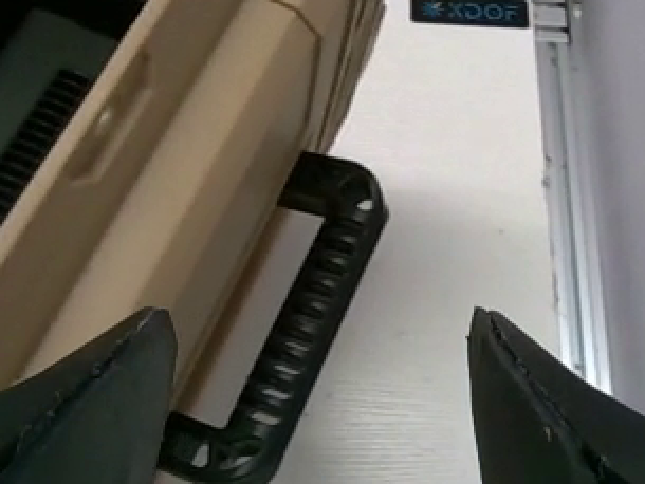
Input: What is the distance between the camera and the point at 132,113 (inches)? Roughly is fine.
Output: 9 inches
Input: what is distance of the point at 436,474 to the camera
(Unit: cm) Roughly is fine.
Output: 59 centimetres
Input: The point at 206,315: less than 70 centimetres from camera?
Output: Yep
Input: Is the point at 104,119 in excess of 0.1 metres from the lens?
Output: Yep
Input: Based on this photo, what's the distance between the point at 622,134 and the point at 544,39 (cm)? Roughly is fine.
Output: 14 centimetres
